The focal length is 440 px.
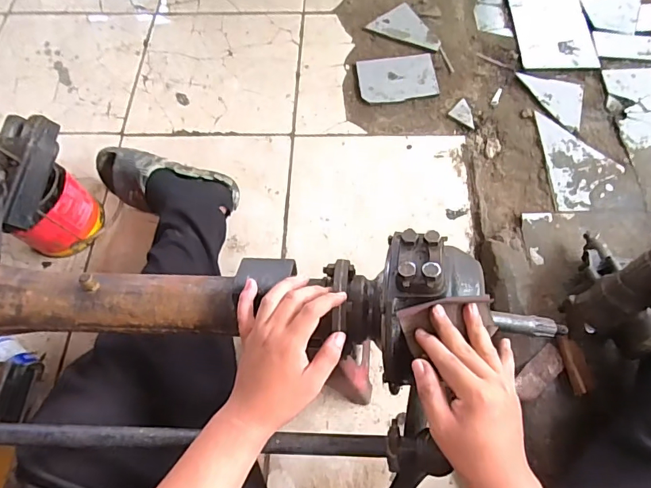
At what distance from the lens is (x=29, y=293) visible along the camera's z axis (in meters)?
0.563

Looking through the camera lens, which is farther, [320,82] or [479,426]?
[320,82]

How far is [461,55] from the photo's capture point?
107.8 centimetres

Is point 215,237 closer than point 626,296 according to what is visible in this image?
No

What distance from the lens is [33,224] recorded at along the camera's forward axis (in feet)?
2.710

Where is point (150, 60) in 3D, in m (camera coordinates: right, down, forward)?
(-0.433, -0.458, 1.143)

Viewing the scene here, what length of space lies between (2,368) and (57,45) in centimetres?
86.4

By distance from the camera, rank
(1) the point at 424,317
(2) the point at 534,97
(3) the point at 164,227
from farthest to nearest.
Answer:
(2) the point at 534,97, (3) the point at 164,227, (1) the point at 424,317

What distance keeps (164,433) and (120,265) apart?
0.549 metres

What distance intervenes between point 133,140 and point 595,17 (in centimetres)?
118.3

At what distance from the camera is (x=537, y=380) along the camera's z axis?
0.737 m

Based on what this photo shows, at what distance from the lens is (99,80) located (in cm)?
113.3

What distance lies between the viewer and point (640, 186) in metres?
0.885

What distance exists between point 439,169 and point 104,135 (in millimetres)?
775

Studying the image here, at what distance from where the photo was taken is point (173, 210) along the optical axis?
2.642 feet

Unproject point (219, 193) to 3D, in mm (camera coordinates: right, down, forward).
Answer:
(-208, -100, 898)

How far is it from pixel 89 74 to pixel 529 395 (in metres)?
1.221

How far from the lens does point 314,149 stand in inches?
39.76

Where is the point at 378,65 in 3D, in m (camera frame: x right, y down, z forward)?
(0.133, -0.440, 1.081)

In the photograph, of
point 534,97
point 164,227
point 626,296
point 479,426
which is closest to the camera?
point 479,426

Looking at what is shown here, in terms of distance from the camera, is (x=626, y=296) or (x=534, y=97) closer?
(x=626, y=296)

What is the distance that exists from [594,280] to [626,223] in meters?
0.220

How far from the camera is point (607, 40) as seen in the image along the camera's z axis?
1041 mm
